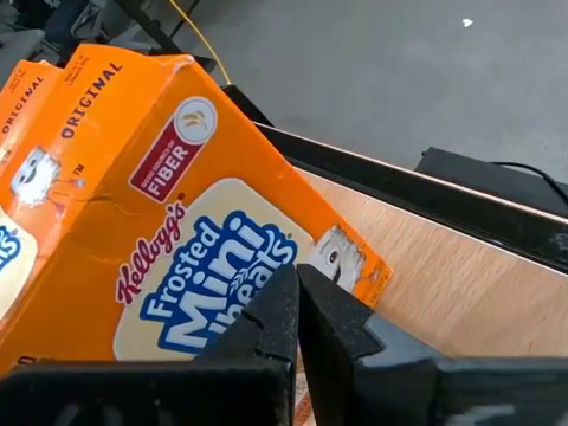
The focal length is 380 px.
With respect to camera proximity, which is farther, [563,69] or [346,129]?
[346,129]

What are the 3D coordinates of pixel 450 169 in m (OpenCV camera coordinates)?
(0.299, -0.078, 0.711)

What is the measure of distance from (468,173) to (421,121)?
2.459ft

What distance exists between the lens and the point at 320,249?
12.0 centimetres

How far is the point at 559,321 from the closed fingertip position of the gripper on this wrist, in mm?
87

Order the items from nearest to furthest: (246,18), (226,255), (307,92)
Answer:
(226,255)
(307,92)
(246,18)

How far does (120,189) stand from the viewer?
72 mm

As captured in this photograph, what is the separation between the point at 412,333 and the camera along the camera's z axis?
14.6cm

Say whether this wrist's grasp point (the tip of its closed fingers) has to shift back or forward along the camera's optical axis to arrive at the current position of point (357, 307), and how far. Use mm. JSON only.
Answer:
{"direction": "back", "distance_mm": 32}

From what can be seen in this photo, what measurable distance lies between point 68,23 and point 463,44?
2354 millimetres

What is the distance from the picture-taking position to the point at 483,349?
13.3 cm

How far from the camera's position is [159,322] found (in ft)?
0.288

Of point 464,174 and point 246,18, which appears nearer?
point 464,174

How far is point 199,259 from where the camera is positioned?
0.299ft

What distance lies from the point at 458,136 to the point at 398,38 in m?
0.586

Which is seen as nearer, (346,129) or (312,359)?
(312,359)

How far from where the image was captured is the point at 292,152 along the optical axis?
23.4cm

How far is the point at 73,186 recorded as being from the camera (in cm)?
7.0

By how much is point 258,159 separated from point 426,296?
93 mm

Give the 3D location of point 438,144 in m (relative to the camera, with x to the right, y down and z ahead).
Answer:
(0.510, -0.226, 1.307)

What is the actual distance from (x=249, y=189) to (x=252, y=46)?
2.279 metres

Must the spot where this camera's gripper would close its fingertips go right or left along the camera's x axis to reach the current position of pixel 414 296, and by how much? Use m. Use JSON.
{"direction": "right", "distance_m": 0.046}

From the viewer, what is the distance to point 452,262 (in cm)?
15.1

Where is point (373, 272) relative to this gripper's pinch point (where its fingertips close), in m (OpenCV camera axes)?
(0.030, 0.003, 0.038)

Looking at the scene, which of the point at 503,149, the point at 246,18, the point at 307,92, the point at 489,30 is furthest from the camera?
the point at 246,18

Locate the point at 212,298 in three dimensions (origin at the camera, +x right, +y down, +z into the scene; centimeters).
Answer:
(-1.8, 2.2, 9.6)

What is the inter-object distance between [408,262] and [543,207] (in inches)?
22.11
